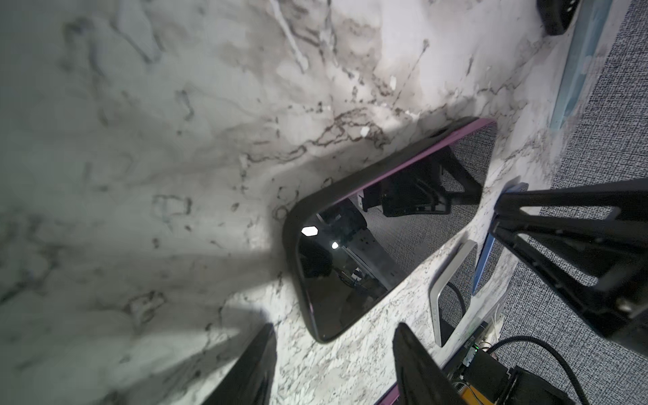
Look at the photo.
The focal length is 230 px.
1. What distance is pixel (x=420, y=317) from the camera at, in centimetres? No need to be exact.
Roughly 22 centimetres.
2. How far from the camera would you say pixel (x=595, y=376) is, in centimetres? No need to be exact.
Roughly 52 centimetres.
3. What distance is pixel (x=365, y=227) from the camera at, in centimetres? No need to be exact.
Depth: 10 centimetres.
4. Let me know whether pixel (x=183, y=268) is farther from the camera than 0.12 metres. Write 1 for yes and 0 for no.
0
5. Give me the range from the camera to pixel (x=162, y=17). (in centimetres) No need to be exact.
It's about 5 centimetres away.
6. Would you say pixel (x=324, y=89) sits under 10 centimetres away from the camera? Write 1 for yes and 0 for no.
1
